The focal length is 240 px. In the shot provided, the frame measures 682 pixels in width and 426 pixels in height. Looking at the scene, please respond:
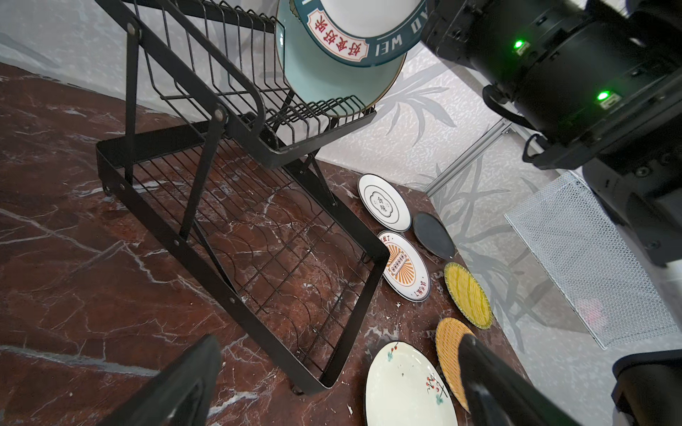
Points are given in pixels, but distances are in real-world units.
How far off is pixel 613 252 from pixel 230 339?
843 mm

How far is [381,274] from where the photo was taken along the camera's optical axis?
1.478ft

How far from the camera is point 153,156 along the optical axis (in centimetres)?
37.7

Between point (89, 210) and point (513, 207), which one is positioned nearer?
point (89, 210)

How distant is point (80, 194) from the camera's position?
0.316 m

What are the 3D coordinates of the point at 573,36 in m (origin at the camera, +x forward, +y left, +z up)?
(0.139, -0.137, 0.097)

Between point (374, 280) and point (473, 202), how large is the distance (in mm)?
621

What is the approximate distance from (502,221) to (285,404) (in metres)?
0.810

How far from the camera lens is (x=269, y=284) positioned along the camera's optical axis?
37.9 cm

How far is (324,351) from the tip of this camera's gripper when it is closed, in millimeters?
327

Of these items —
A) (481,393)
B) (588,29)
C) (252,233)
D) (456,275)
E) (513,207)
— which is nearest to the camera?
(481,393)

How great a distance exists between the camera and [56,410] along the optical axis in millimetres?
214

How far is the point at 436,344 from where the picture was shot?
0.495 metres

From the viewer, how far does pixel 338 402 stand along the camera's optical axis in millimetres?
350

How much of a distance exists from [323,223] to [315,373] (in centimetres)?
27.3

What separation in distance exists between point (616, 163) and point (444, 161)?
2.645 feet

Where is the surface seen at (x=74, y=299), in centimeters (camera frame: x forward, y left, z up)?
(25.8, 28.7, -8.9)

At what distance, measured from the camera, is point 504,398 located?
0.068 metres

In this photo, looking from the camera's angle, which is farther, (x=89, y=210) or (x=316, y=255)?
(x=316, y=255)

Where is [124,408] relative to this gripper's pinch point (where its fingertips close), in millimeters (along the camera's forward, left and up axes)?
(-33, 56, 3)

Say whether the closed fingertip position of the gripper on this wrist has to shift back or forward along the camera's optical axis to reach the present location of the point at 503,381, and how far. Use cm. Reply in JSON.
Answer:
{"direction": "back", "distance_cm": 2.6}

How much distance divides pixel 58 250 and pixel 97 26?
343 millimetres

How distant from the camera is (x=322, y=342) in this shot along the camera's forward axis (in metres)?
0.386

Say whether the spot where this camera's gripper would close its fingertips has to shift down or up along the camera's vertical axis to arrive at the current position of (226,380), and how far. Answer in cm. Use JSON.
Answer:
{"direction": "down", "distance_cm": 14.2}

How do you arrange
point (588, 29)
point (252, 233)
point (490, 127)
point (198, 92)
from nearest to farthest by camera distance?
point (588, 29), point (198, 92), point (252, 233), point (490, 127)

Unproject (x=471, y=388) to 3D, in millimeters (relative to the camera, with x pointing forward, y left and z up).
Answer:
(86, -47, -59)

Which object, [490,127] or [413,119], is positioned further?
[490,127]
